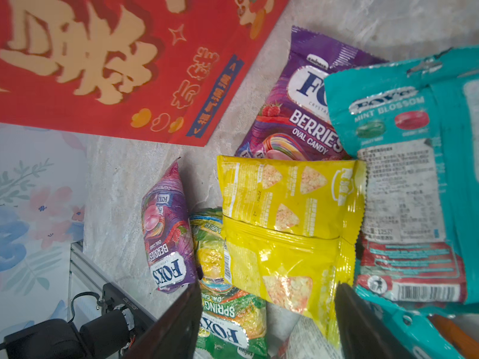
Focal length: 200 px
How should the jaws travel relative to themselves to get to the glossy yellow snack packet at (293, 205)?
Answer:
Right 2.0 cm, up 0.2 cm, forward 6.7 cm
End effector frame, image vertical: up or down toward the teal packet at (455, 122)?
Answer:
Up
the purple packet at (167, 234) less than 15 cm from the end effector fingertips
Answer yes or no.
Answer:
No
How much farther forward along the gripper's pointing direction is the teal packet at (455, 122) than the fingertips?
Answer:
5.7 cm
In order to align with the teal packet at (455, 122), should the arm translate left or right?
Answer:
Right
